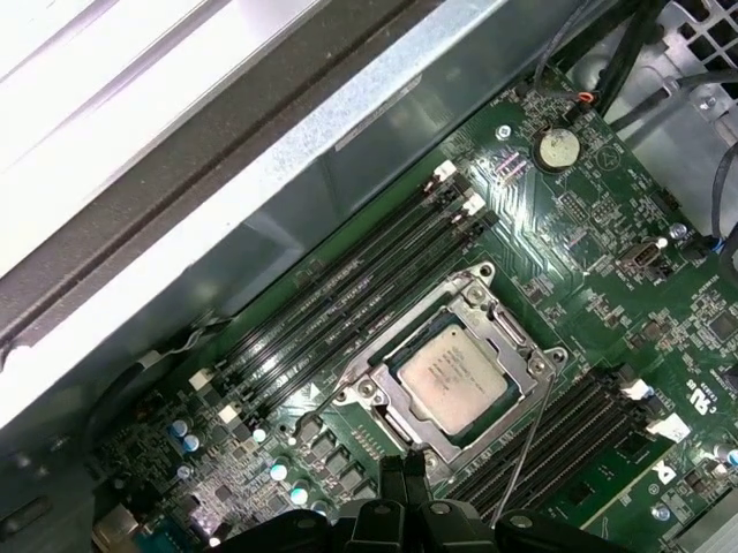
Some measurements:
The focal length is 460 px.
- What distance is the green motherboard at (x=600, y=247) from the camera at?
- about 9.0 inches
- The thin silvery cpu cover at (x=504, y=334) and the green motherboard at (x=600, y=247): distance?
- about 2.6 inches
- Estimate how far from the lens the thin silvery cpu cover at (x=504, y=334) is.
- about 8.6 inches
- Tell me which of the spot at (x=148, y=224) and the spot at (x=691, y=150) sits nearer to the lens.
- the spot at (x=148, y=224)
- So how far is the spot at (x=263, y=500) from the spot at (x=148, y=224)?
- about 7.4 inches
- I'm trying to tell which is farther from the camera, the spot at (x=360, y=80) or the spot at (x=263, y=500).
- the spot at (x=263, y=500)
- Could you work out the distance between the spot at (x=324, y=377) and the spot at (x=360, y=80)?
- about 6.7 inches
